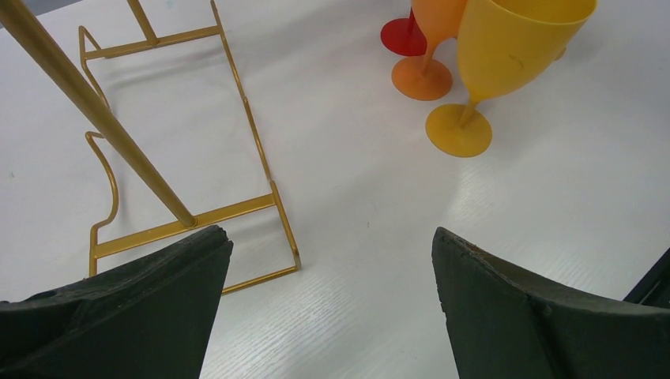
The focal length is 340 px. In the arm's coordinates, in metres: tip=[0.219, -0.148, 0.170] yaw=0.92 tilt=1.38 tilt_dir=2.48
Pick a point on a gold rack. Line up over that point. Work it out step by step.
Gold rack: at (24, 27)
Where the gripper would land: (331, 303)
Error right in the image ≈ -0.107 m
Error up in the image ≈ 0.051 m
Image right, in the arm's axes = (cos(yaw), sin(yaw)) = (cos(0.92), sin(0.92)) = (0.606, 0.796)
Image up, in the arm's axes = (-sin(yaw), cos(yaw)) = (-0.796, 0.606)
Move = error right × image right + error up × image up = -0.107 × (0.606, 0.796) + 0.051 × (-0.796, 0.606) = (-0.105, -0.054) m
Target = tip + move = (0.219, -0.148) + (-0.105, -0.054) = (0.114, -0.202) m
Distance to move = √((-0.105)² + (-0.054)²) = 0.118 m
Already lined up (within 0.02 m)? 0.118 ≥ 0.02, so no
